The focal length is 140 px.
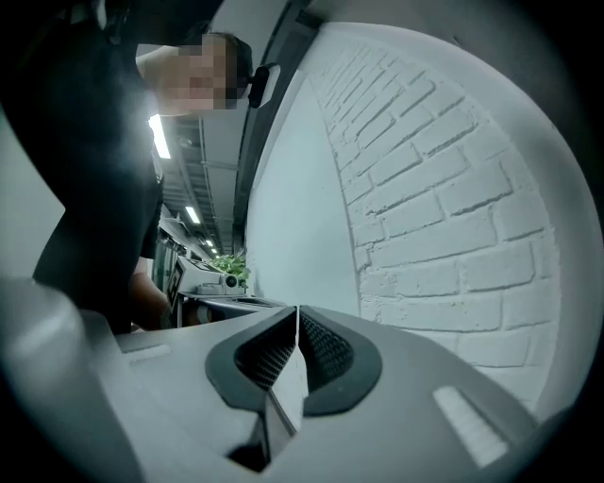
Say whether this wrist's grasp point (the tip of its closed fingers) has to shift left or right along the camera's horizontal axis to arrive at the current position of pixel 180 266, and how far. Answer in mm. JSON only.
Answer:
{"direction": "left", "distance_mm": 151}

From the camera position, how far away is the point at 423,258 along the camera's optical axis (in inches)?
8.31

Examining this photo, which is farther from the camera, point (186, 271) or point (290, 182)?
point (290, 182)

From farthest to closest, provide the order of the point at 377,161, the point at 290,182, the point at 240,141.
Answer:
the point at 240,141, the point at 290,182, the point at 377,161

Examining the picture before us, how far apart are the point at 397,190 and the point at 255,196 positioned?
212.8cm

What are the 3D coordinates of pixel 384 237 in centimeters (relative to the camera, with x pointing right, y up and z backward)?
(17.9, 0.7, -28.8)

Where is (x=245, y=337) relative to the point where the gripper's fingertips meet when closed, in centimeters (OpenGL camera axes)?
(-2.1, 0.7, 4.8)

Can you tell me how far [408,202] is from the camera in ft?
0.79

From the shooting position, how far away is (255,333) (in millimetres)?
63

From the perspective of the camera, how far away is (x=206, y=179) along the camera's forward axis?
2045 millimetres

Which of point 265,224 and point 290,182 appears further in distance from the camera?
point 265,224

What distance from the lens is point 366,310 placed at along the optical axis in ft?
1.02

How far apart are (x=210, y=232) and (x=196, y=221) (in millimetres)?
1180

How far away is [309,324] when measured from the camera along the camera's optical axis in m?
0.09

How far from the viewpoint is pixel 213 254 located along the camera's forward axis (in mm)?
5451

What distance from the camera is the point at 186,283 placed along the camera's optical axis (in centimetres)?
14.0

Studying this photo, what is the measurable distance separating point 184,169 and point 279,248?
8.701 feet

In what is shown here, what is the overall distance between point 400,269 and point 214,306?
31.1cm

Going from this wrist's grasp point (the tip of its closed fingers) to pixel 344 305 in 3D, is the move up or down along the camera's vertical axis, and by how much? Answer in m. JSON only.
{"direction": "down", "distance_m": 0.131}

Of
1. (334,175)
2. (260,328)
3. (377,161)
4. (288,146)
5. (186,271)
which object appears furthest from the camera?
(288,146)

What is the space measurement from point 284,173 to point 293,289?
73.2 centimetres

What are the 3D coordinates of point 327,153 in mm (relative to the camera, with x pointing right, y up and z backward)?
(92, 326, -478)

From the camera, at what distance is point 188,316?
0.13 meters

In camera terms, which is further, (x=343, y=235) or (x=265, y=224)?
(x=265, y=224)

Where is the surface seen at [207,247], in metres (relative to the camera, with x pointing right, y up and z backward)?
(-3.940, -0.288, -5.203)

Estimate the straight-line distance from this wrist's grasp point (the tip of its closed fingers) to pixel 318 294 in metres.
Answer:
0.42

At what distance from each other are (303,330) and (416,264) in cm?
24.6
